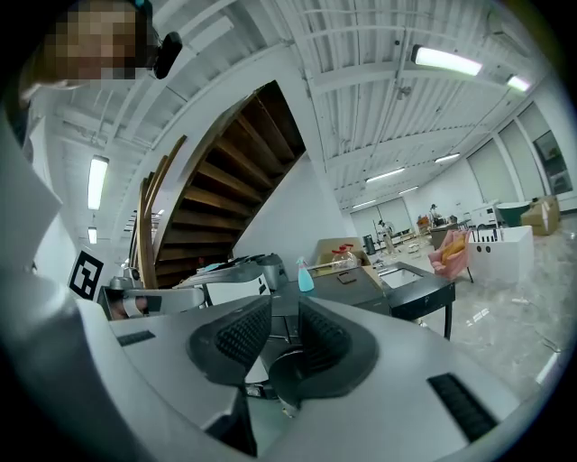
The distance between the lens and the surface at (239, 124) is 1014 millimeters.
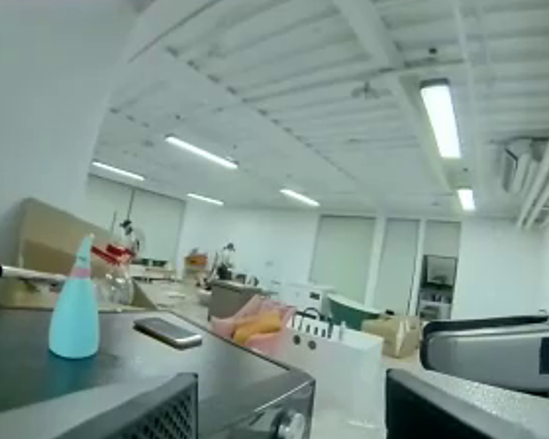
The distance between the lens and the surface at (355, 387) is 2779 millimeters.
